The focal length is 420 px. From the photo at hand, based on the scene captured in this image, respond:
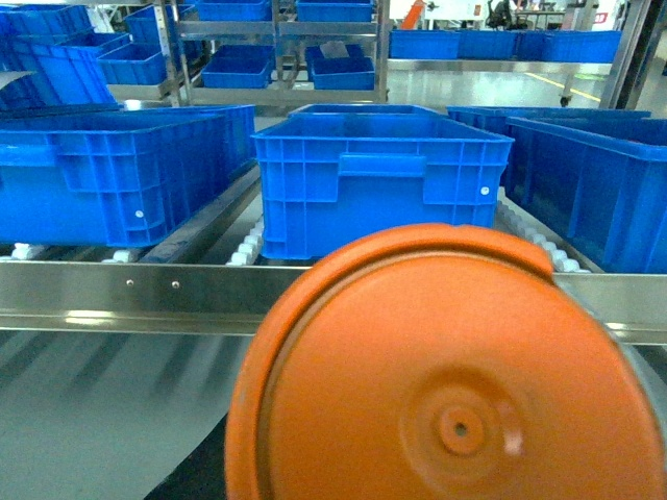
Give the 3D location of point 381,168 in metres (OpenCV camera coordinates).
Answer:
(0.049, -0.108, 0.494)

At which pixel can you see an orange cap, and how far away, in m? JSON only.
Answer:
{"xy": [448, 375], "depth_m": 0.089}

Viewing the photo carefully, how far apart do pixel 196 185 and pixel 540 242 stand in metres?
0.589

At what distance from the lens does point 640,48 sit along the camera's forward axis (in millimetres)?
1060

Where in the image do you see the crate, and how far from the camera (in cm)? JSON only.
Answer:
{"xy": [379, 177], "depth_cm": 51.2}

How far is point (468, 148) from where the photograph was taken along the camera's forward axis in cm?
49.6

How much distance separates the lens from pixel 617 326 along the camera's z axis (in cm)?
53.7

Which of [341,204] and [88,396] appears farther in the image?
[88,396]

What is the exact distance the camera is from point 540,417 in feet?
0.287

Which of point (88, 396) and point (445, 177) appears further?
point (88, 396)

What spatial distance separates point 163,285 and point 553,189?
24.32 inches

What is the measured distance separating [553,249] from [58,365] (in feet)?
3.278

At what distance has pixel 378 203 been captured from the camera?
20.75 inches

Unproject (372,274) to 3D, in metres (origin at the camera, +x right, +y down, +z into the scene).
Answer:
(0.008, 0.004, 0.099)

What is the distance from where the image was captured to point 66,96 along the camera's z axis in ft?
3.556

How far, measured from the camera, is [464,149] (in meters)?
0.494

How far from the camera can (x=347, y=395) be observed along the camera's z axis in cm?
8.9

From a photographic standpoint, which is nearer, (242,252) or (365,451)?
(365,451)

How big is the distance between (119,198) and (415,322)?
57.2cm
